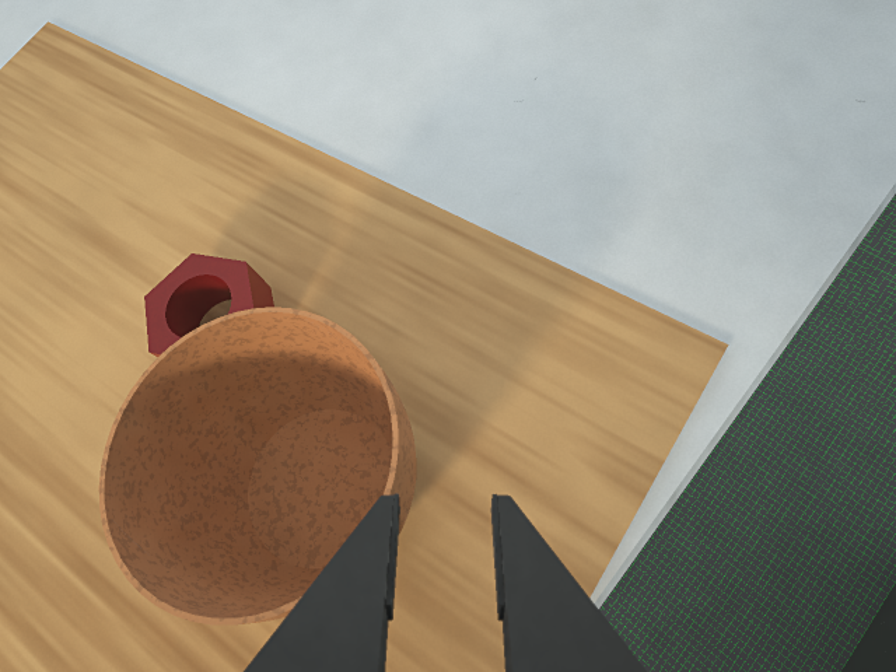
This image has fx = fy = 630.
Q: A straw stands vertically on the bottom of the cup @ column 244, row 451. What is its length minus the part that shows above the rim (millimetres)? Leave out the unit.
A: 53
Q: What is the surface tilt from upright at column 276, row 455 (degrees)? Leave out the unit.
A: 90
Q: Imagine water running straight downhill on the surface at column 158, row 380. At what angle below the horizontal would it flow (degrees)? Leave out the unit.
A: 90
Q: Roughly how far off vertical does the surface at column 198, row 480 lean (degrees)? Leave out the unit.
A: 17
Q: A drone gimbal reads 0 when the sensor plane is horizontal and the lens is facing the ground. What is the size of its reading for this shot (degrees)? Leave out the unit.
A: 24
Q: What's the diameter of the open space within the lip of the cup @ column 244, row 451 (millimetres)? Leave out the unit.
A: 75
